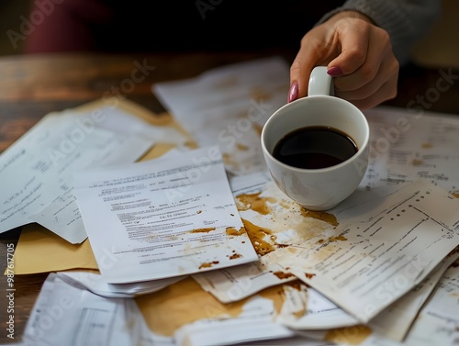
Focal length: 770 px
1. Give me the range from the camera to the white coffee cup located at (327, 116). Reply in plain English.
64.6 cm from the camera.
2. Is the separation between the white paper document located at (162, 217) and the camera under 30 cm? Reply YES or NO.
NO
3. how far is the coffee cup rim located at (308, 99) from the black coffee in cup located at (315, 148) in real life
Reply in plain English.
That's roughly 4.1 cm.
